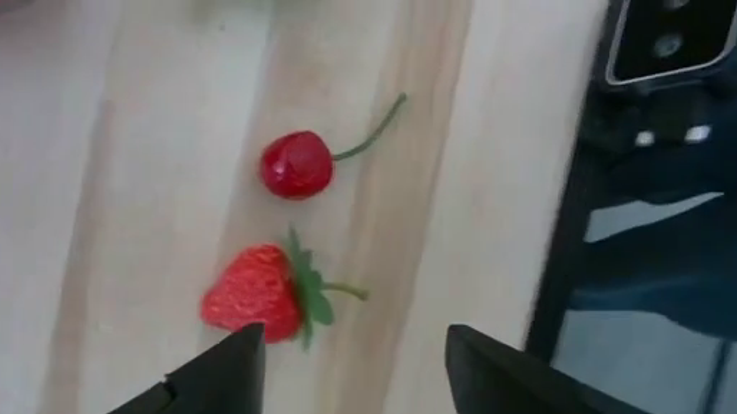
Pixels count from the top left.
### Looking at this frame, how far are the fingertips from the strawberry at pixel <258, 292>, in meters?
~0.041 m

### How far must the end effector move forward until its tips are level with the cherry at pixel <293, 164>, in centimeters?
~5.1 cm

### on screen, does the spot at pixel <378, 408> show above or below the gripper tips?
below

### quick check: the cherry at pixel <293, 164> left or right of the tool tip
left

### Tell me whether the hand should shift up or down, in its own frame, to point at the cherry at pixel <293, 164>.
up

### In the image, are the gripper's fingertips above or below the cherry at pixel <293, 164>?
below

